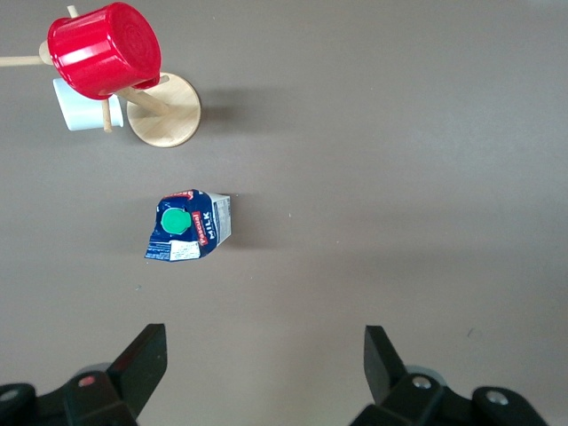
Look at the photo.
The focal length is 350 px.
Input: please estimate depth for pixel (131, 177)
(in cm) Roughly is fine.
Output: 61 centimetres
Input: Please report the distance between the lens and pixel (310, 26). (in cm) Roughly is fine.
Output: 58 centimetres
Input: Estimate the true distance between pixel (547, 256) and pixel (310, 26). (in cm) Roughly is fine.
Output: 59 centimetres
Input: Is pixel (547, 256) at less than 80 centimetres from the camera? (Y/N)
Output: Y
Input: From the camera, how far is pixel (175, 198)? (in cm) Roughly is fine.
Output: 44 centimetres
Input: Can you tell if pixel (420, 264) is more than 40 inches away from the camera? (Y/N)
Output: N
